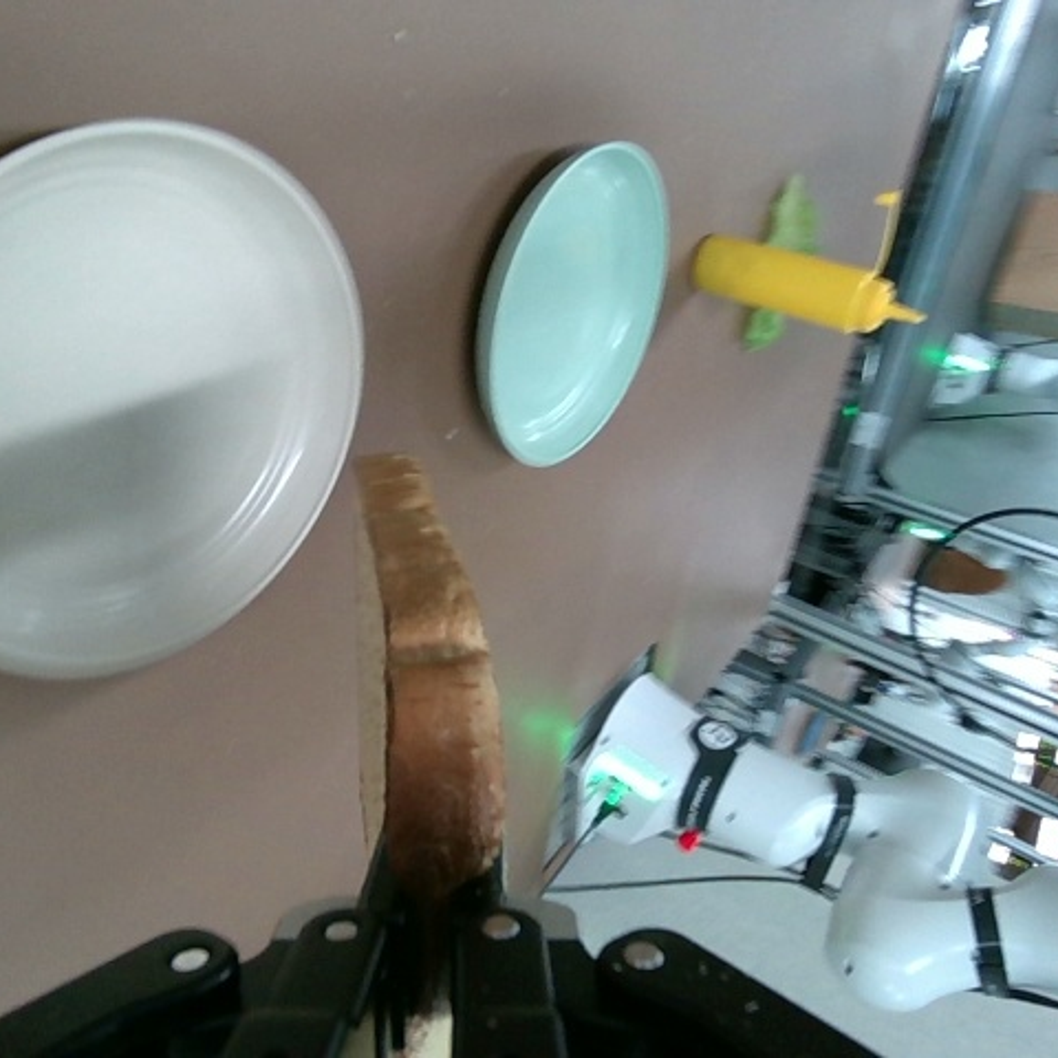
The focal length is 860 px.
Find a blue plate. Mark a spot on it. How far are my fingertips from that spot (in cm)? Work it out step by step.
Where the fingertips would meet: pixel (440, 860), depth ≈ 16.4 cm
Blue plate: pixel (571, 296), depth ≈ 55.5 cm
Forward = object depth - fingertip depth = 55.5 - 16.4 = 39.1 cm
Right of the fingertips ≈ 6.1 cm
Down from the fingertips ≈ -21.9 cm
Total distance = sqrt(forward^2 + right^2 + down^2) = sqrt(39.1^2 + 6.1^2 + (-21.9)^2) = 45.2 cm
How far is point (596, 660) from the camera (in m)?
0.885
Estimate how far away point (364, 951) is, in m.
0.113
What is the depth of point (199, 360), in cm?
31.9
